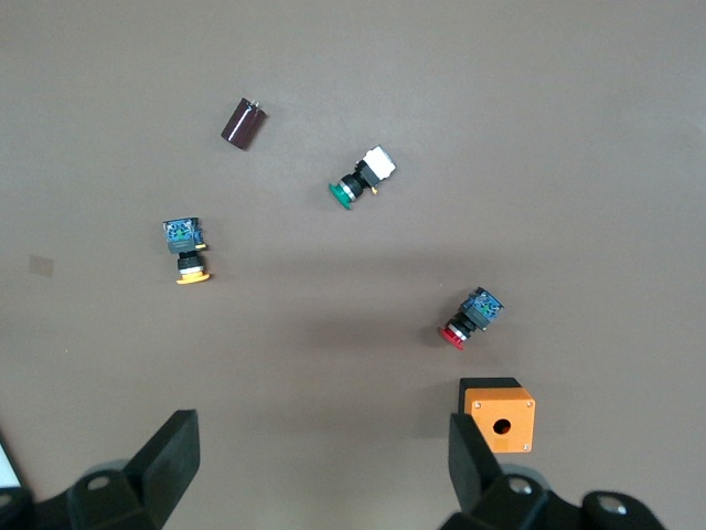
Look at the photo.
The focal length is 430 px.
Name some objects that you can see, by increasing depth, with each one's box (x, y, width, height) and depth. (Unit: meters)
1. dark brown cylindrical capacitor: [221, 98, 46, 52]; 0.486 m
2. orange box: [459, 378, 77, 75]; 0.517 m

